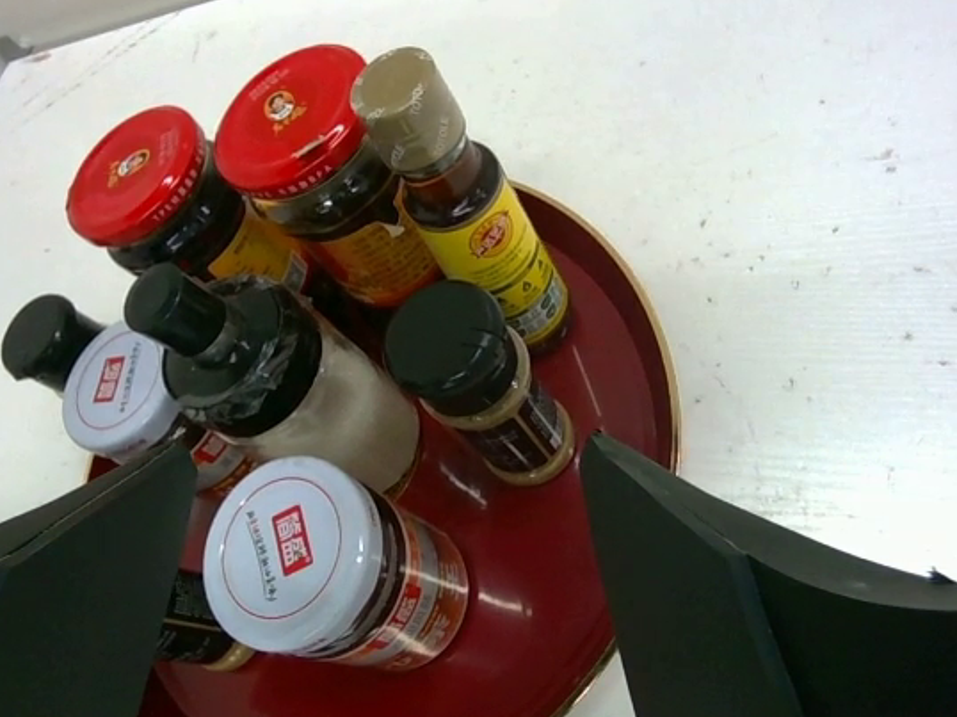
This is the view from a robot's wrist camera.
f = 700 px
* **Euclidean distance to the black-lidded jar @ (454, 354) from fingertips:** 7.0 cm.
* **the white-lidded jar @ (321, 571) forward separation from the jaw tips along the gripper's pointing direction:** 0.7 cm.
* **the white-lidded jar @ (321, 571) lateral side relative to the gripper:** Left.
